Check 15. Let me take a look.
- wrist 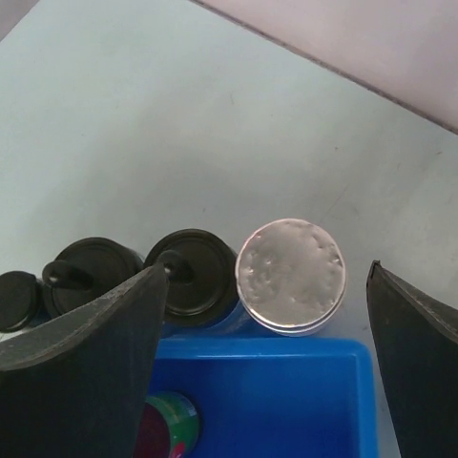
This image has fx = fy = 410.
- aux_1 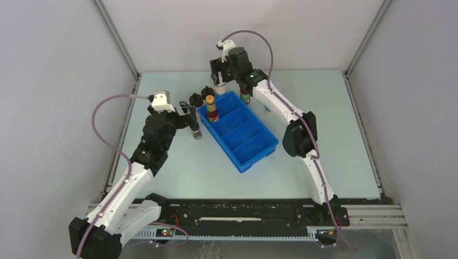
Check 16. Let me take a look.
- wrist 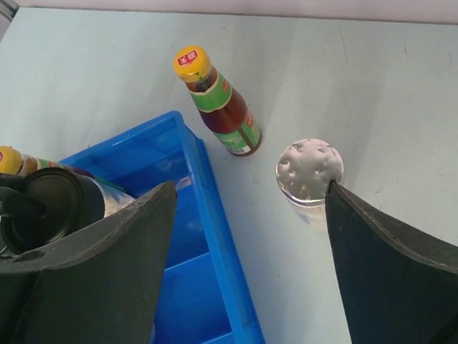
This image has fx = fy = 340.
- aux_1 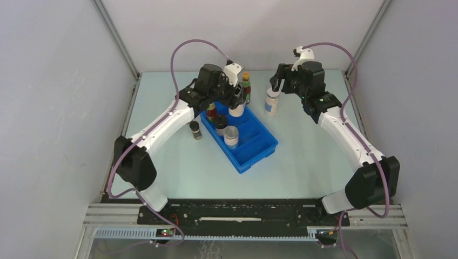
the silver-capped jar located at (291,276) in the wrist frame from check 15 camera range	21 cm.
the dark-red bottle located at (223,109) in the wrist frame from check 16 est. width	4 cm.
